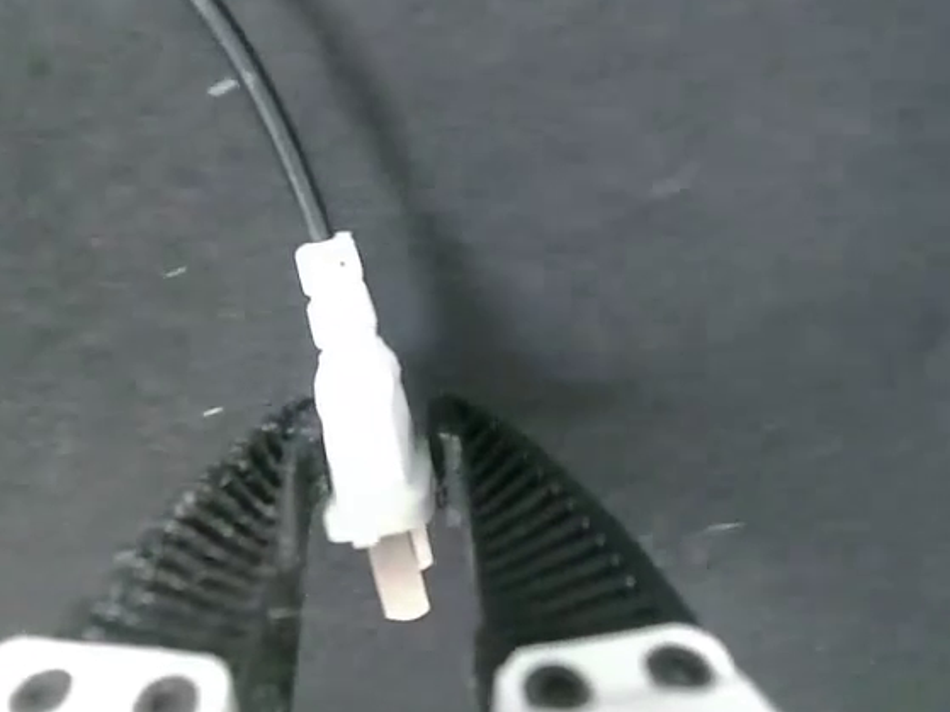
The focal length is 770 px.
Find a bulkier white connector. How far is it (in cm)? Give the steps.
Location: (379, 507)
Edge pixels: (323, 432), (411, 422)
Apparent size = sqrt((411 - 323)^2 + (432 - 422)^2) = 89 px
Physical size: about 1.3 cm
Distance = focal length * physical size / apparent size = 770 * 1.3 / 89 = 11.2 cm
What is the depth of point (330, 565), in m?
0.156
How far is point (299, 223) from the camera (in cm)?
12.1
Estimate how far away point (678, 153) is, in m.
0.112
